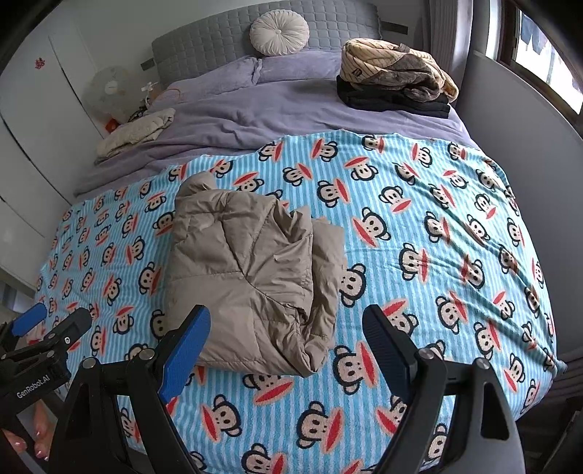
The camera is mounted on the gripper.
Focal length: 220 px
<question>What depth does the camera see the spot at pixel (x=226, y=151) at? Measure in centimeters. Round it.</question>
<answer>65 centimeters</answer>
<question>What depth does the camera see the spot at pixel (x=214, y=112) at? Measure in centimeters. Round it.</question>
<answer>78 centimeters</answer>
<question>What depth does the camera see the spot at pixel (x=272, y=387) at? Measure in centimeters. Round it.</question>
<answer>31 centimeters</answer>
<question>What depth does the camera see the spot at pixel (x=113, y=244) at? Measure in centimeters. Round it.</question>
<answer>53 centimeters</answer>
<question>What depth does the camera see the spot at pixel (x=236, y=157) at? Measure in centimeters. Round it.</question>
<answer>62 centimeters</answer>
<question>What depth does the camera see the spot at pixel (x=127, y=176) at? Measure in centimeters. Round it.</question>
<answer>71 centimeters</answer>
